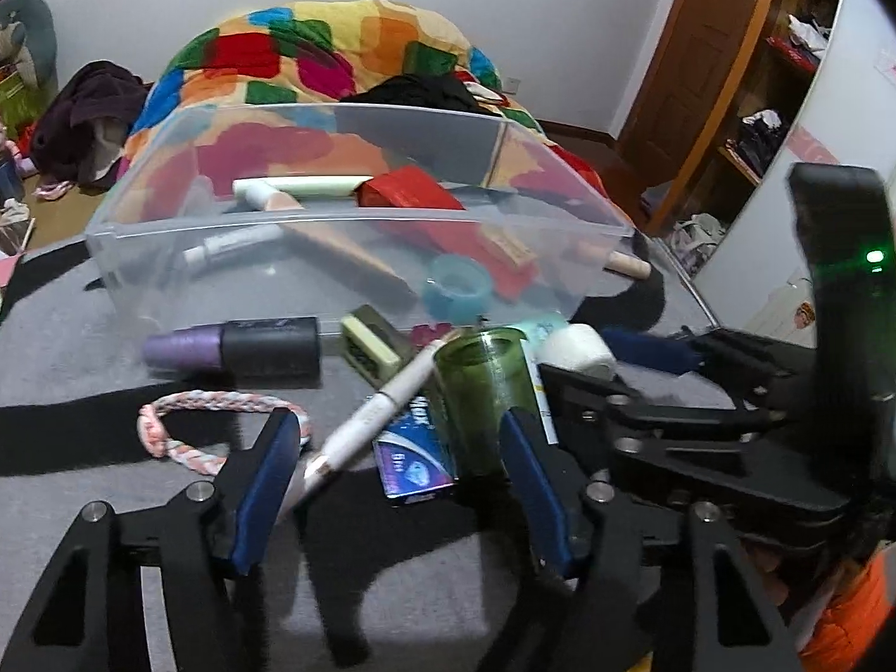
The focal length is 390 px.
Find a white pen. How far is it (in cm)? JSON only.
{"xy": [375, 420], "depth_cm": 14.6}
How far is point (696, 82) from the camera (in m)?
1.298
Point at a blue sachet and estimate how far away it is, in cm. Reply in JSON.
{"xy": [413, 452], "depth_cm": 14.6}
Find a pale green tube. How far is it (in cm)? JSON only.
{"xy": [299, 186], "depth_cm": 26.9}
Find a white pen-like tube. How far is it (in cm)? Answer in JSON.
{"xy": [229, 246], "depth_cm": 13.9}
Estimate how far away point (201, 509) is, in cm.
6.6
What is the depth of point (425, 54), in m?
0.743
